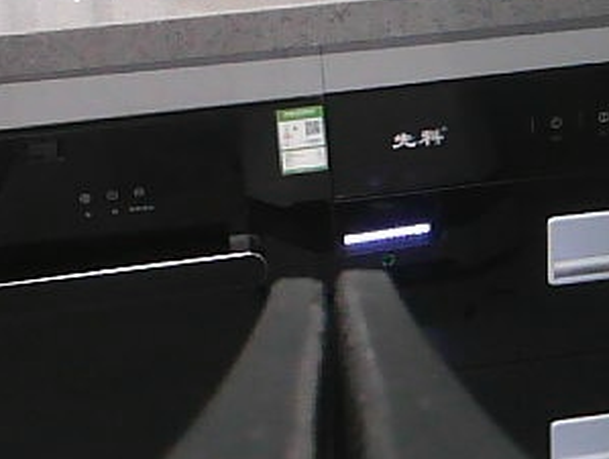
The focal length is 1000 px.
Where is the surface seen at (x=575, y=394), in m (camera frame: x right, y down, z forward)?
(0.283, 0.171, 1.091)

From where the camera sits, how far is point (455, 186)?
97.3cm

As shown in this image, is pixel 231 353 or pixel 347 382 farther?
pixel 231 353

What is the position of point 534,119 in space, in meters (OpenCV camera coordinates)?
(0.218, -0.103, 0.950)

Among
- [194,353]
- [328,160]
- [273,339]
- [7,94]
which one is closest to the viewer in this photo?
[273,339]

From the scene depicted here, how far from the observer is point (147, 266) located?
94.5 cm

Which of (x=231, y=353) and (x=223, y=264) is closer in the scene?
(x=223, y=264)

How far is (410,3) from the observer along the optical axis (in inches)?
34.54

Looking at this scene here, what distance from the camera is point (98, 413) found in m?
1.033

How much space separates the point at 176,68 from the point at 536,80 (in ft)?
1.097

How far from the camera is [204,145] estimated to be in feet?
3.054

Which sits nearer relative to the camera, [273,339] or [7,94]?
[273,339]

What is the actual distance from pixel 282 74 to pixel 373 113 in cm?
9.4

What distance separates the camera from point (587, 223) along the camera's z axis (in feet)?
3.295

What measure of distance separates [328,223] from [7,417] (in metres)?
0.362

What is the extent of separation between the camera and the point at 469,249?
1005 mm

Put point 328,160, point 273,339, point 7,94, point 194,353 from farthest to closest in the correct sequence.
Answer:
point 194,353 → point 328,160 → point 7,94 → point 273,339

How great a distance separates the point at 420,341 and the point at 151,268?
857mm

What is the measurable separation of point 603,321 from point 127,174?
50.5 cm

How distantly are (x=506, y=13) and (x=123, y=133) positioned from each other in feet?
1.190

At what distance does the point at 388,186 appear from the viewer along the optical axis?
0.966 meters

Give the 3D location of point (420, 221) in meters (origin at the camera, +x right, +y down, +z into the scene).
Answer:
(0.112, -0.007, 0.986)

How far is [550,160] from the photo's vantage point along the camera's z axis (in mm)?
971
